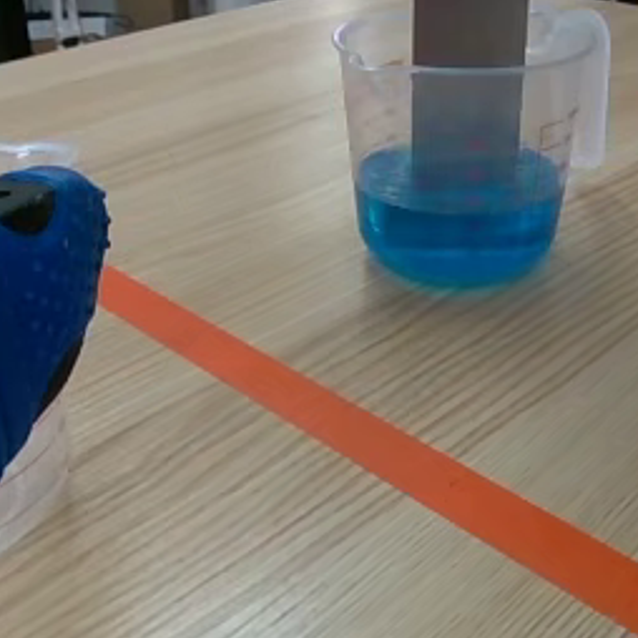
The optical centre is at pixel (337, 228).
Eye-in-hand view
What is the 3D position of the cup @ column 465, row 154 relative to the camera, given as x, y, z in centimeters with axes x right, y down, z forward?
(4.3, -2.5, 33.3)
pos of the blue solution relative to cam, x right, y down, z forward, in centimeters
(3.9, -0.1, 34.9)
